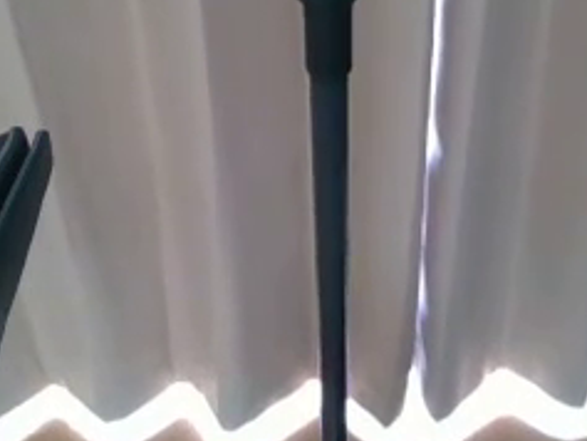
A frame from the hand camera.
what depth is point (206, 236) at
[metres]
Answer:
Maybe 0.871 metres.
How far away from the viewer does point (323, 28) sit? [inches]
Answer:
Roughly 17.1 inches from the viewpoint.
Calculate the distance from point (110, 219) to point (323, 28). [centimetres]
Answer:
I get 50.1 centimetres.
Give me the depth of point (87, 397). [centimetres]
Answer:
I'd estimate 110.1 centimetres.
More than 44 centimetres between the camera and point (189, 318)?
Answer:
Yes
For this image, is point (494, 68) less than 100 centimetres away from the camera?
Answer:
Yes
